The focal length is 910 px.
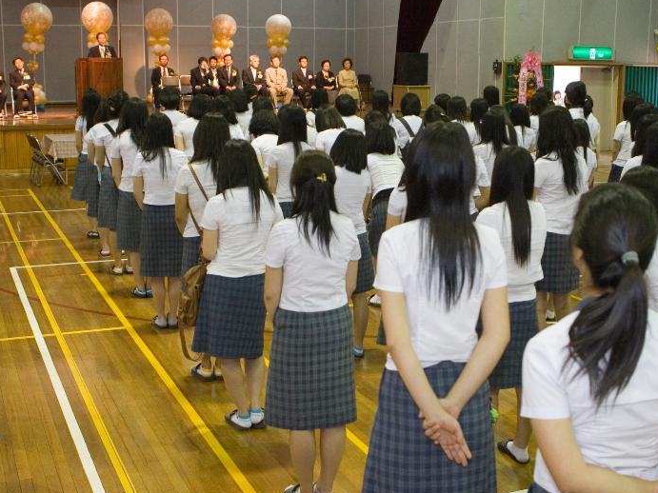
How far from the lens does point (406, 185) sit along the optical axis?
243 cm

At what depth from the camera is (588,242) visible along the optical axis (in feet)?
5.71

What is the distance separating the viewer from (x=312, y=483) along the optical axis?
356cm

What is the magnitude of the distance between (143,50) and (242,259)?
15116mm

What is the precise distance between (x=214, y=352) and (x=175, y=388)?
3.22 feet

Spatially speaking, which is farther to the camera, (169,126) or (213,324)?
(169,126)

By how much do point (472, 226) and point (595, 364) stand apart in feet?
2.38

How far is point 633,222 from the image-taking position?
5.58 ft

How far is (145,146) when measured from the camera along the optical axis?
5.44m

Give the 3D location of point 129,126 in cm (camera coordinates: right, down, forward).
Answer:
(-127, -76, 580)

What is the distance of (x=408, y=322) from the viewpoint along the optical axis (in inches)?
90.2

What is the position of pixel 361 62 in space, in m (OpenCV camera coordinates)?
(0.69, -3.94, 19.58)

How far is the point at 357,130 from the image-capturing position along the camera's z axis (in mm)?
4368

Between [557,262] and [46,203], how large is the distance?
291 inches

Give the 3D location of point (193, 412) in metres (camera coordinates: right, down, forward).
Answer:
(-0.69, 0.84, 4.64)

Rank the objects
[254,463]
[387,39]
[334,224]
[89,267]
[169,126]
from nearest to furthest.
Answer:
[334,224], [254,463], [169,126], [89,267], [387,39]

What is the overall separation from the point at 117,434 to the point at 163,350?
1.26 metres

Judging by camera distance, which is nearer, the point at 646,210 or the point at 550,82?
the point at 646,210

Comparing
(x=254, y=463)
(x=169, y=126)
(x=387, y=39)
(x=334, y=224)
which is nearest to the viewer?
(x=334, y=224)

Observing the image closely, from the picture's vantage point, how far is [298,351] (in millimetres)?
3313

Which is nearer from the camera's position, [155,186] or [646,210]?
[646,210]

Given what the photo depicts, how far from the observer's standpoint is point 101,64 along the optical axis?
14.8m

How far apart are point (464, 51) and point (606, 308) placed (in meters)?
15.0
